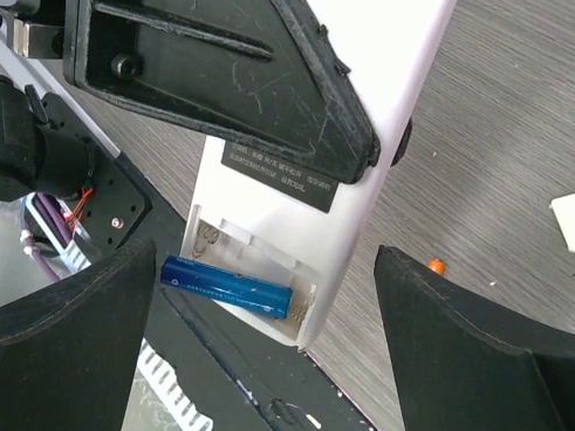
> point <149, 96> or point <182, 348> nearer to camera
point <149, 96>
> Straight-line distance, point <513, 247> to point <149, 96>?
25.7 cm
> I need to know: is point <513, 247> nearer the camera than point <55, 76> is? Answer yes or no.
yes
